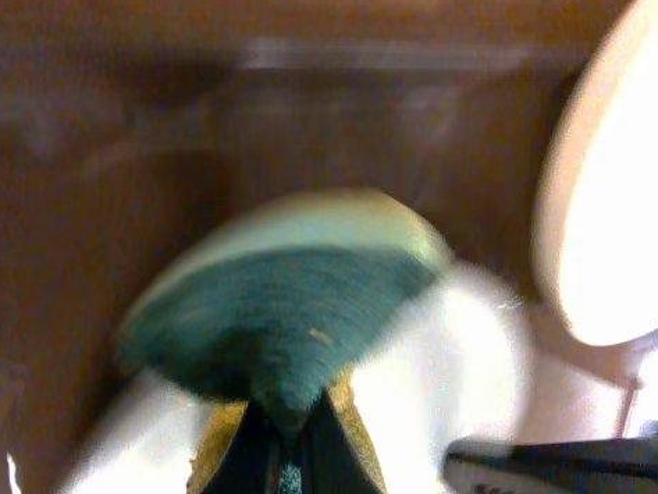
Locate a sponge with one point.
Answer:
(281, 316)

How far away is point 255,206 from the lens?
13.0 centimetres

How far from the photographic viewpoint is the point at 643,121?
0.203 meters

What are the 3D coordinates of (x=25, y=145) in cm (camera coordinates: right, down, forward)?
(-6.8, -2.3, 9.6)

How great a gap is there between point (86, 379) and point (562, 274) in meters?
0.191

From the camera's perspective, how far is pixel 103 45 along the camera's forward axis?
0.322ft

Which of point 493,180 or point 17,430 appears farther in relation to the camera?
point 493,180

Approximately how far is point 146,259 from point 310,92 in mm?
65

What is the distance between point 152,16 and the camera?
0.103m

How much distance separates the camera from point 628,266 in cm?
23.4

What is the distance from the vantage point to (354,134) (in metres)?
0.141

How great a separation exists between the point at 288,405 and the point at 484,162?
13.3cm

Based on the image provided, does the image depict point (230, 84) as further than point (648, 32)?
No

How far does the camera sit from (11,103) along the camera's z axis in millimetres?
91

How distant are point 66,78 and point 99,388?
8.1 centimetres

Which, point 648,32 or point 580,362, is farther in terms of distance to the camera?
point 580,362

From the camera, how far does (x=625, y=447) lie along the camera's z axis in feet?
0.631

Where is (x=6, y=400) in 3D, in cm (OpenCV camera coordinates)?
(-8.2, 3.9, 10.8)
